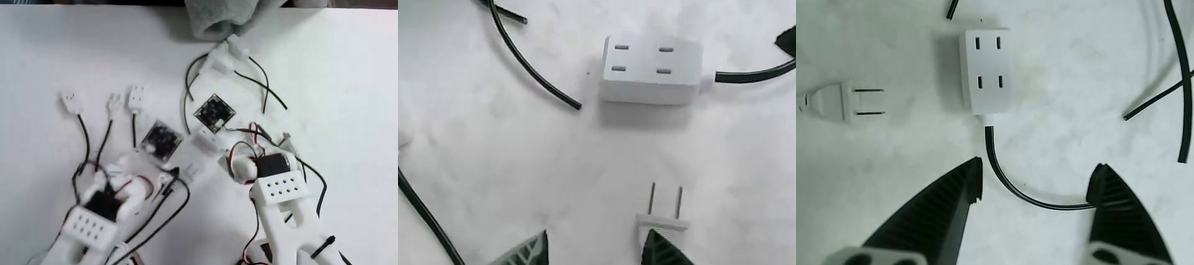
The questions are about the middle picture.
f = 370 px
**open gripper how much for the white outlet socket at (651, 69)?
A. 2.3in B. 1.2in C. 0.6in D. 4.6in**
B. 1.2in

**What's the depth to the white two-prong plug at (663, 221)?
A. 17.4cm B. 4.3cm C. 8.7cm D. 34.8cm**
A. 17.4cm

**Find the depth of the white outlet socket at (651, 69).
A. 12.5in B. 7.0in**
B. 7.0in

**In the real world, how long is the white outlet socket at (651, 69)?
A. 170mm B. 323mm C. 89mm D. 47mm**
D. 47mm

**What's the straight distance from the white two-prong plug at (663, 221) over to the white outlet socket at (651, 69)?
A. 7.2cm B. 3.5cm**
A. 7.2cm

